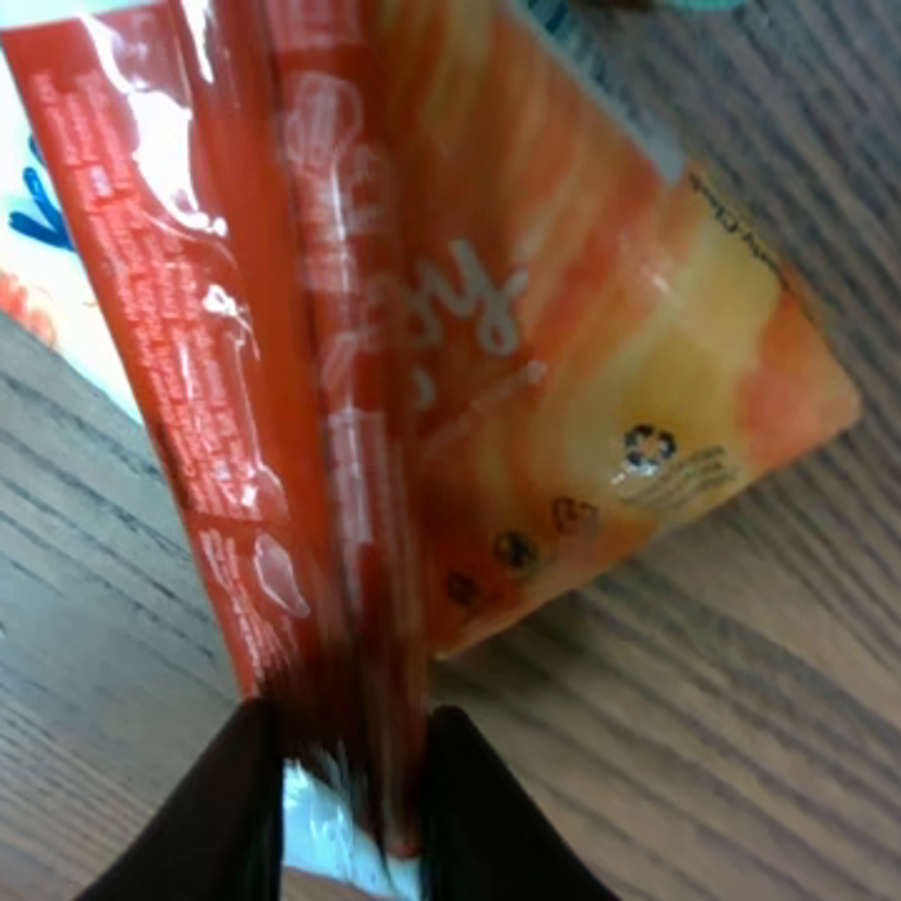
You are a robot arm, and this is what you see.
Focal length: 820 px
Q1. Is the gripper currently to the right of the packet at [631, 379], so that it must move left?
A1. No

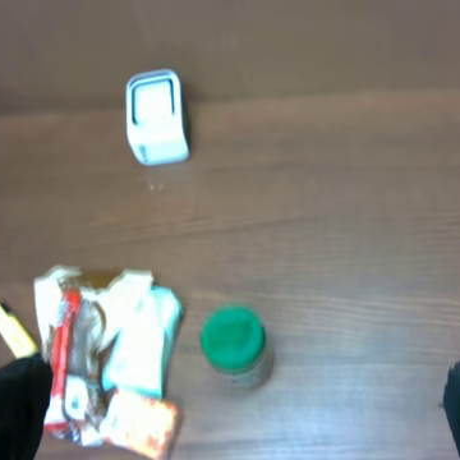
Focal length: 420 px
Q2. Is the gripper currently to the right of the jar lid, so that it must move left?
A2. Yes

